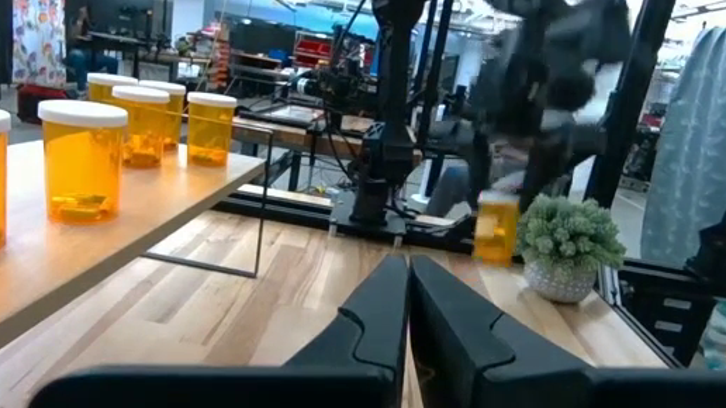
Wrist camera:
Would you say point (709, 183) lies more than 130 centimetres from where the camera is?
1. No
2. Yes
2
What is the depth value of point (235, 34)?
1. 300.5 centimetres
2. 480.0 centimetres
2
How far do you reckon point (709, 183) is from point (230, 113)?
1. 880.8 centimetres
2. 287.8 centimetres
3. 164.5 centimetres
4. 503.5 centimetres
2
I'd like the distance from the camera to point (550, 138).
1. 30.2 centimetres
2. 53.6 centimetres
2
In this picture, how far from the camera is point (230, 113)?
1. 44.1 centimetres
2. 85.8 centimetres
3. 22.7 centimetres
1
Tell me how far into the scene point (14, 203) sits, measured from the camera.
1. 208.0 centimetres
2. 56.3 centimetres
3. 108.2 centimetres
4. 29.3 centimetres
4
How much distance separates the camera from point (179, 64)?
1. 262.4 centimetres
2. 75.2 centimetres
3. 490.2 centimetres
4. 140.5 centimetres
3
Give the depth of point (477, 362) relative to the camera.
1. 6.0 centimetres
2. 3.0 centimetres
1
